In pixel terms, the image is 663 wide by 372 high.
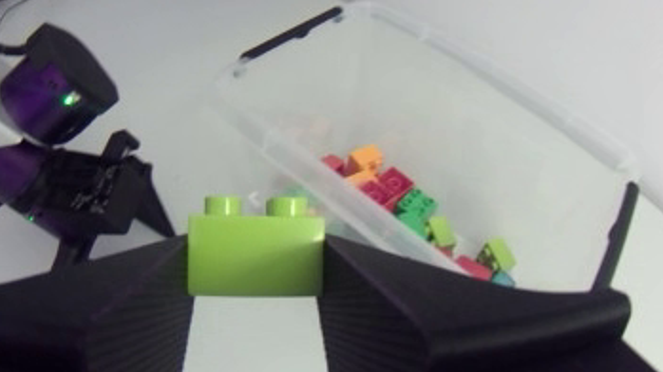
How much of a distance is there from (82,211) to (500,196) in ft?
1.094

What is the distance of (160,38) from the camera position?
1.990 ft

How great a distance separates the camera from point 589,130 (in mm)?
288

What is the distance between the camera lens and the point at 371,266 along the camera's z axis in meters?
0.077

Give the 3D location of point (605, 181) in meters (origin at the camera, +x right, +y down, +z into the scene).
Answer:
(0.215, 0.004, 0.289)

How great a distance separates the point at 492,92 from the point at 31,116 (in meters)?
0.332

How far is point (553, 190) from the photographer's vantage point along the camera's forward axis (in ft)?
1.080

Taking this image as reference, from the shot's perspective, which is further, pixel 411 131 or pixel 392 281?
pixel 411 131

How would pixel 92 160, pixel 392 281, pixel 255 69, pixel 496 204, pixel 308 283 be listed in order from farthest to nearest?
pixel 496 204
pixel 255 69
pixel 92 160
pixel 308 283
pixel 392 281

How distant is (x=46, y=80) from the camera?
19.8 centimetres

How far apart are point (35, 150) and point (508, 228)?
392 millimetres

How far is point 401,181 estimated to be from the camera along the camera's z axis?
43.6 centimetres

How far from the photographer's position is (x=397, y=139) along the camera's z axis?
0.421 m

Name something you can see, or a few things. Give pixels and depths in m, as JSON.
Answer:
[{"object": "lime-green two-stud brick", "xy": [261, 243], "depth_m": 0.100}]

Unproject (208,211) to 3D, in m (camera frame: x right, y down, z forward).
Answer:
(-0.029, 0.006, 0.101)

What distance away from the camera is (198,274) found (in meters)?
0.098

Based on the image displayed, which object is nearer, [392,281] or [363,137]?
[392,281]

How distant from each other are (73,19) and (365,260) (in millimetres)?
788
